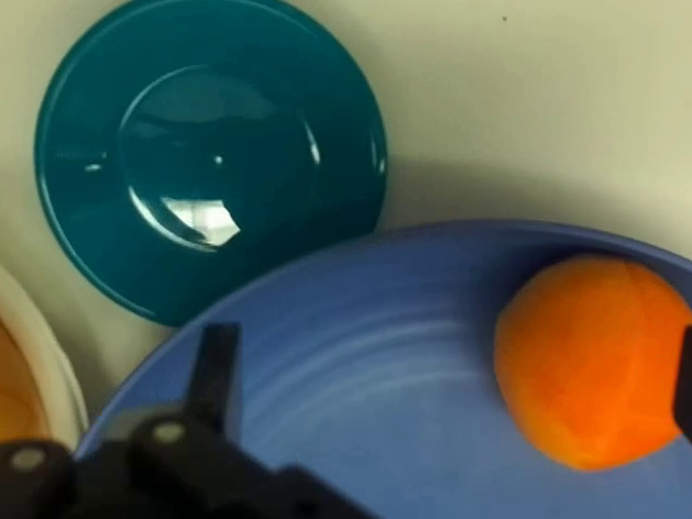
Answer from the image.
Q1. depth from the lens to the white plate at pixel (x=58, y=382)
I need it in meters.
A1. The camera is 0.235m from the white plate at pixel (x=58, y=382).

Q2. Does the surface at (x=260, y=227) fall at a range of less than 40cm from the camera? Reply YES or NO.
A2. YES

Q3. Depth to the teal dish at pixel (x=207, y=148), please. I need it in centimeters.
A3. Its depth is about 23.5cm.

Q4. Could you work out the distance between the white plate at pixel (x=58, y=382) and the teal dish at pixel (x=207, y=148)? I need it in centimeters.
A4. Looks like 8.2cm.

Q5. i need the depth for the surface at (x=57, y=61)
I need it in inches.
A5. 9.1in.

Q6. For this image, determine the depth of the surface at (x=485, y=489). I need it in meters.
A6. Roughly 0.261m.

